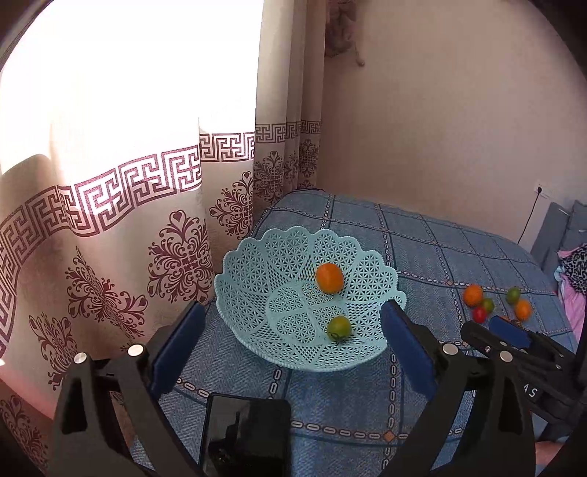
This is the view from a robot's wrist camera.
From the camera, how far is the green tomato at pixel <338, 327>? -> Estimated at 22.9 centimeters.
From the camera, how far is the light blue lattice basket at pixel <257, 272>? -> Estimated at 29.8 centimeters.
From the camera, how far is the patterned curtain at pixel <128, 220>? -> Estimated at 18.1 centimeters.
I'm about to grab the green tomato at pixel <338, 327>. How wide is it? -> About 2.8 centimeters, judging by the image.
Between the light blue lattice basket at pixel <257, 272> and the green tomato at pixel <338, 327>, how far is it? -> About 13.0 centimeters apart.
